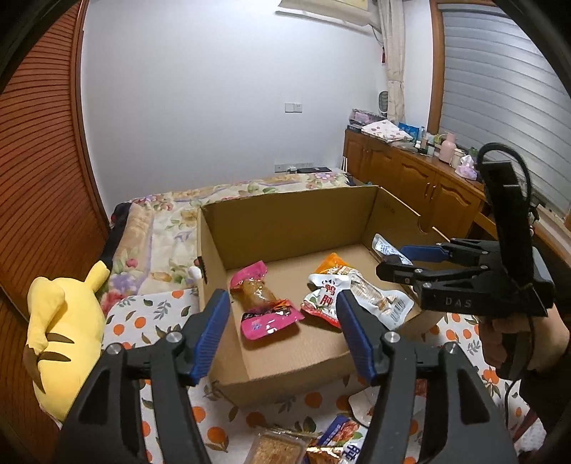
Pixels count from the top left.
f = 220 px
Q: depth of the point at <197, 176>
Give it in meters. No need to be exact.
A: 1.9 metres
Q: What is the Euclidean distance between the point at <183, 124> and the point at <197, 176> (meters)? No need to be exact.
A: 0.5 metres
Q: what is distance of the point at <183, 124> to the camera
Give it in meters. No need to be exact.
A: 1.5 metres
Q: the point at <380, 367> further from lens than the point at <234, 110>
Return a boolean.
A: false
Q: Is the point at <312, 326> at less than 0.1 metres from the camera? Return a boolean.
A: false
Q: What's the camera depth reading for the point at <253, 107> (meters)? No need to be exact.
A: 1.7 metres
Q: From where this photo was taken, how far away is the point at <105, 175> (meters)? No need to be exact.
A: 1.5 metres
